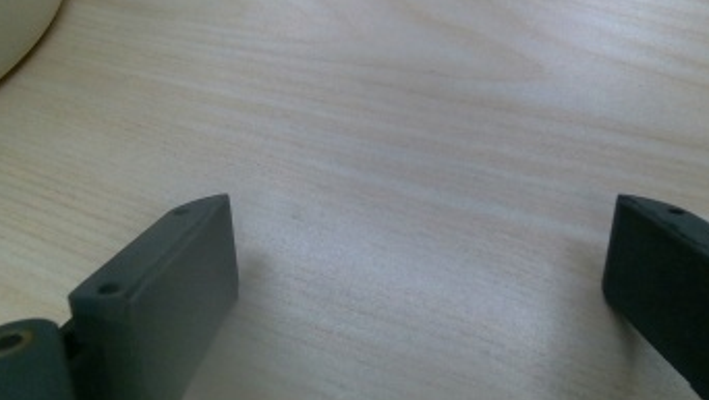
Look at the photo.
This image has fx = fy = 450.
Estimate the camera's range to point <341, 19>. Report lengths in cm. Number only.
14.4
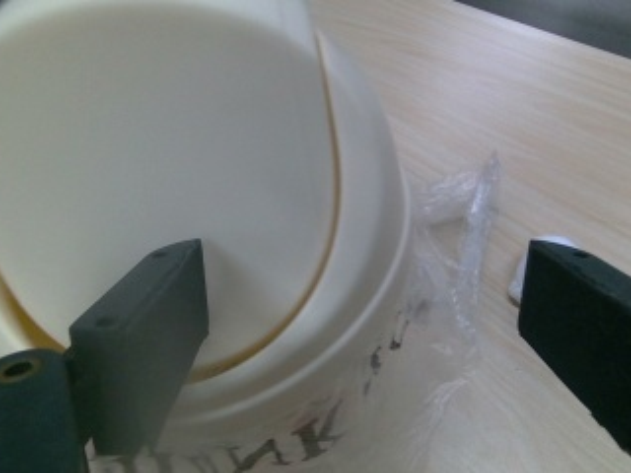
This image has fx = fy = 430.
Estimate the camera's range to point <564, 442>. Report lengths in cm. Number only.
20.5
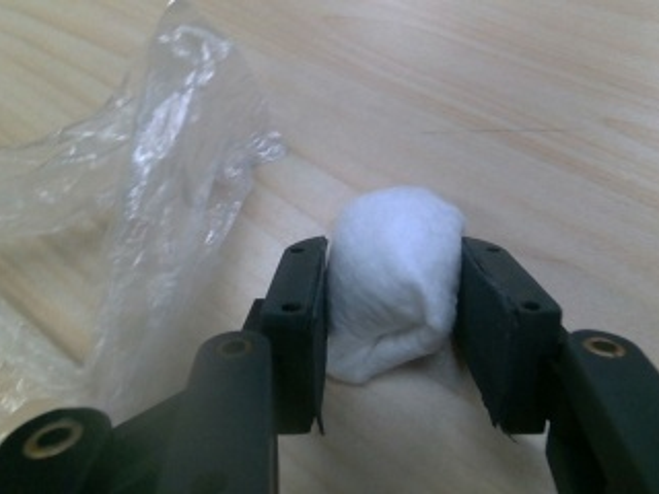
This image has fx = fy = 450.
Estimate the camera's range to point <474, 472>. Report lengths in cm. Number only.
9.7
